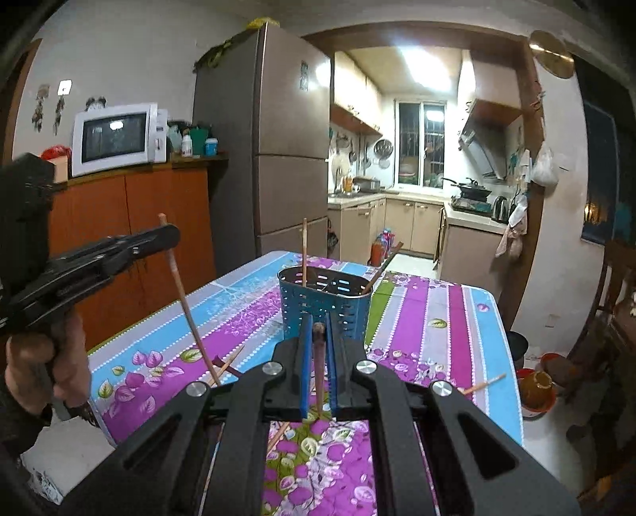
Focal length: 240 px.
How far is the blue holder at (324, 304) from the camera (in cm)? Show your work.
True size ≈ 13.8 cm
Edge pixels: (281, 301), (370, 304)
Size in pixels = √((370 - 281)² + (304 - 301)²) = 89 px
Depth = focal length · true size / size in pixels = 240 · 13.8 / 89 = 37.2 cm
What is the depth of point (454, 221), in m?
1.461
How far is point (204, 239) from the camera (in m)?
1.067
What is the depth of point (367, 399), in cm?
6.5
